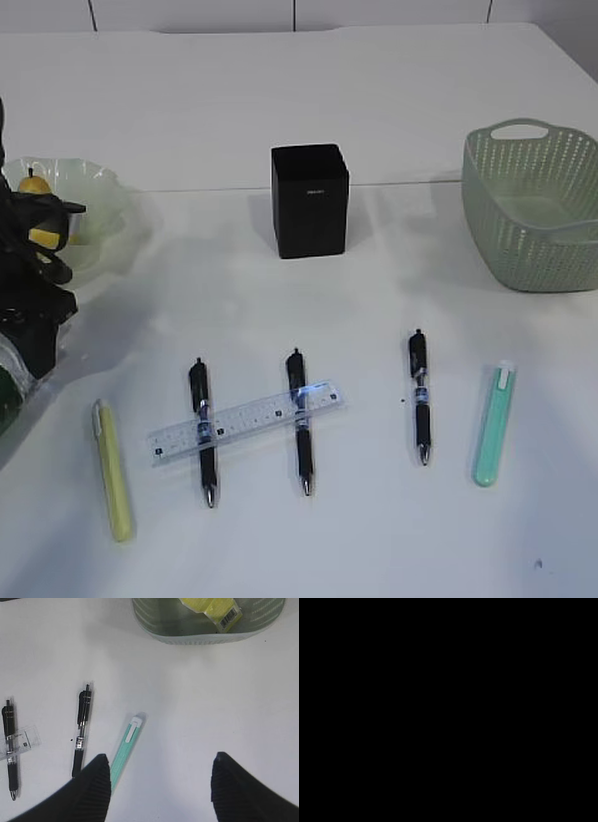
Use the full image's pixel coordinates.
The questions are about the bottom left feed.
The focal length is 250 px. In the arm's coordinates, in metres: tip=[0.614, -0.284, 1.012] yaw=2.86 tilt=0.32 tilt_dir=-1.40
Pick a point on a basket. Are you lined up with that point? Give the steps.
Basket: pixel (200, 635)
Where the gripper would land: (178, 705)
Offset right in the image: about 0.023 m
Offset up in the image: about 0.078 m
Image right, in the arm's axes = (cos(yaw), sin(yaw)) = (cos(2.86), sin(2.86)) = (-0.961, 0.278)
Image up, in the arm's axes = (-sin(yaw), cos(yaw)) = (-0.278, -0.961)
Move = offset right * image right + offset up * image up = 0.023 * (-0.961, 0.278) + 0.078 * (-0.278, -0.961) = (-0.044, -0.069) m
Target = tip + move = (0.614, -0.284) + (-0.044, -0.069) = (0.570, -0.353) m
Distance to move = sqrt((-0.044)^2 + (-0.069)^2) = 0.082 m
Lined up (within 0.02 m)? 0.082 >= 0.02, so no
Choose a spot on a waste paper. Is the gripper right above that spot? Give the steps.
Waste paper: pixel (213, 608)
Where the gripper would land: (178, 705)
Offset right in the image: about 0.041 m
Offset up in the image: about 0.122 m
Image right, in the arm's axes = (cos(yaw), sin(yaw)) = (cos(2.86), sin(2.86)) = (-0.961, 0.278)
Image up, in the arm's axes = (-sin(yaw), cos(yaw)) = (-0.278, -0.961)
Move = offset right * image right + offset up * image up = 0.041 * (-0.961, 0.278) + 0.122 * (-0.278, -0.961) = (-0.073, -0.106) m
Target = tip + move = (0.614, -0.284) + (-0.073, -0.106) = (0.541, -0.390) m
Distance to move = sqrt((-0.073)^2 + (-0.106)^2) = 0.129 m
Lined up (within 0.02 m)? 0.129 >= 0.02, so no
